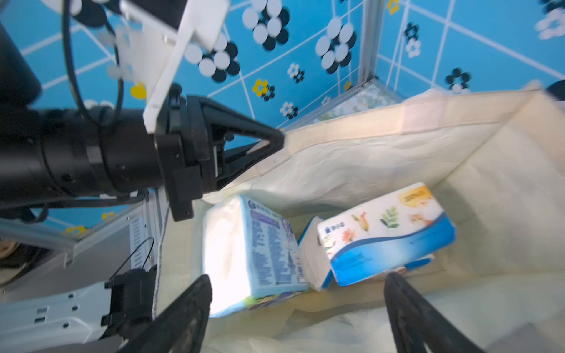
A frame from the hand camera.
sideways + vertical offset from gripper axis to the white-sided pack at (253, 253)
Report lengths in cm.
4.0 to the left, 6.6 down

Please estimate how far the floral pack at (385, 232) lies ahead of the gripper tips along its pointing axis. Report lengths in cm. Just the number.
10.3

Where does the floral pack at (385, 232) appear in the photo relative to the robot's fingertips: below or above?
above

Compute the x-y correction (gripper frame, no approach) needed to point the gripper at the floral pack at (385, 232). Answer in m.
0.097 to the right, 0.062 down

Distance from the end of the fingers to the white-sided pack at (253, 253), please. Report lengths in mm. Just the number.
110

